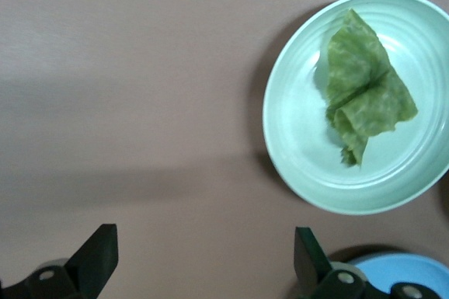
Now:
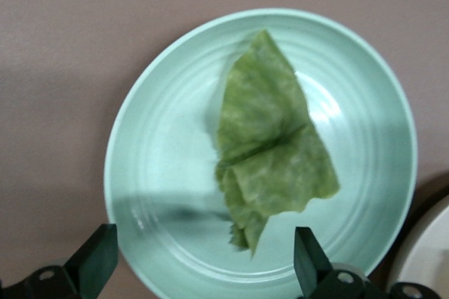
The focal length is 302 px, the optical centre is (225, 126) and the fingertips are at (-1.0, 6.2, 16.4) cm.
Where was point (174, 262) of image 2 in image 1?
[308, 179]
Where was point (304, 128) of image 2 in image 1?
[388, 73]
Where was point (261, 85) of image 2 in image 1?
[353, 49]
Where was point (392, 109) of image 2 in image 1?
out of view
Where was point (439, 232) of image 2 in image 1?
out of view
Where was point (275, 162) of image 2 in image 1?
[371, 100]
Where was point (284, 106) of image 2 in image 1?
[371, 59]
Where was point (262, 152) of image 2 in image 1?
[358, 95]
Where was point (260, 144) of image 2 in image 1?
[355, 90]
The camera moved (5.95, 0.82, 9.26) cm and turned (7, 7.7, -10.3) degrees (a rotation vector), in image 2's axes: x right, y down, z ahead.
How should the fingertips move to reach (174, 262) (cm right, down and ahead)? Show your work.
Same point in image 1: (308, 179)
Lens distortion: small
Corrected for the turn = (308, 179) rotated by (-7, -7.7, 10.3) degrees = (254, 227)
Parallax in x = 254 - 174 = 80 px
Pixels from centre = 254 - 225 = 29 px
Depth = (focal length * move right - pixels from centre * move ahead) / parallax = (302 * 5.95 - 29 * 9.26) / 80 = (1796.9 - 268.54) / 80 = 1528.36 / 80 = 19.1 cm
Right of the camera = (x - centre x) * depth / focal length = (174 - 225) * 19.1 / 302 = -3.2 cm
Down from the camera = (y - centre y) * depth / focal length = (262 - 126) * 19.1 / 302 = 8.6 cm
From the fingertips = (right, down, depth) - fingertips = (-3.2, 8.6, 19.1) - (-1.0, 6.2, 16.4) = (-2.2, 2.4, 2.7) cm
Is that point where the fingertips would close? no
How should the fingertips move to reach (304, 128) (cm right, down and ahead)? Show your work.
Same point in image 1: (388, 73)
Lens distortion: small, but the parallax is too slight for a reliable depth
Estimated depth ~ 18.8 cm
Right of the camera = (x - centre x) * depth / focal length = (304 - 225) * 18.8 / 302 = 4.9 cm
Down from the camera = (y - centre y) * depth / focal length = (128 - 126) * 18.8 / 302 = 0.1 cm
From the fingertips = (right, down, depth) - fingertips = (4.9, 0.1, 18.8) - (-1.0, 6.2, 16.4) = (5.9, -6.1, 2.4) cm
Is that point where the fingertips would close? no
